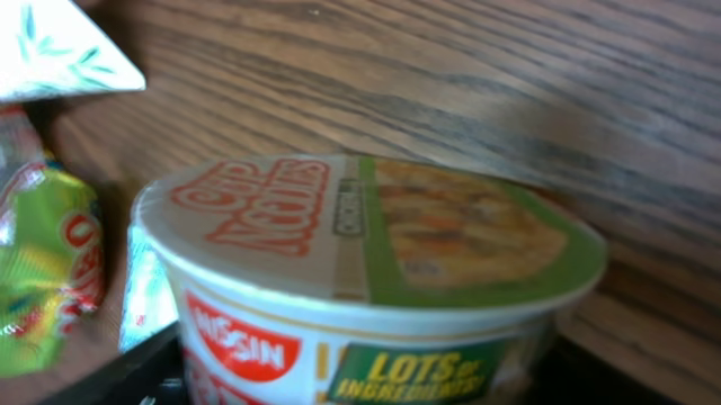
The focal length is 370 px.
1. Measure the sideways offset of the pale white packet located at (x=61, y=60) from the jaws. Answer in cm.
left by 14.9 centimetres
2. What up/down adjustment of the end effector, in its own frame, centers it on the pale white packet located at (x=61, y=60), in cm?
up by 6.0 centimetres
3. Looking at this photo, what's the depth of the pale white packet located at (x=61, y=60), in cm?
18.2 centimetres
